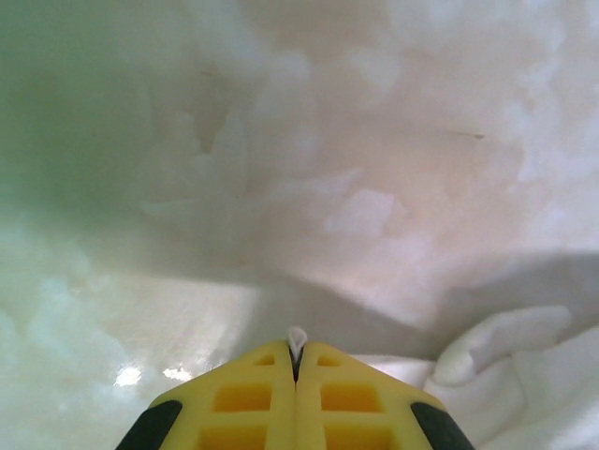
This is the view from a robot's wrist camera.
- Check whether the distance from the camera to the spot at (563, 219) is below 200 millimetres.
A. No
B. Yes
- B
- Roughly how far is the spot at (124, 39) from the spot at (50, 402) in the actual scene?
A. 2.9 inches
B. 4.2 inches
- B
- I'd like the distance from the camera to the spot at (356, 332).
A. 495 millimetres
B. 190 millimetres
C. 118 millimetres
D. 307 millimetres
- C
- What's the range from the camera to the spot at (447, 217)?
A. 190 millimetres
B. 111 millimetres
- B
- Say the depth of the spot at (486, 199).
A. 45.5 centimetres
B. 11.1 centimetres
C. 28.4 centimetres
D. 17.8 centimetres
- B
